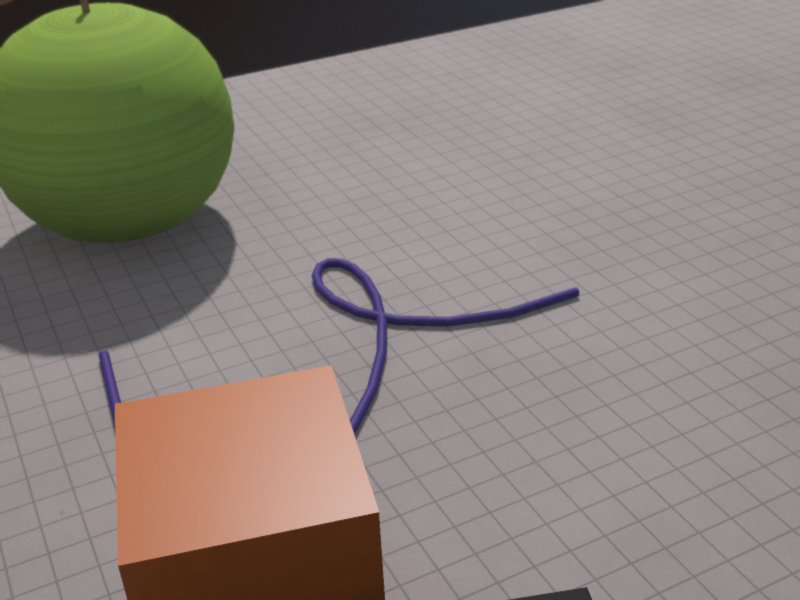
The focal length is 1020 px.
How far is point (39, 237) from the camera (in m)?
0.36
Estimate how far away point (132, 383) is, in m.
0.29
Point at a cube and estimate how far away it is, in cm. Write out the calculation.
Position in the image: (246, 494)
Edges: (117, 492), (369, 482)
Size in pixels = sqrt((369 - 117)**2 + (492 - 482)**2) = 252 px
Physical size ~ 4.6 cm
Distance from the camera = focal length * physical size / size in pixels = 1020 * 4.6 / 252 = 18.6 cm
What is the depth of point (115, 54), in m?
0.31
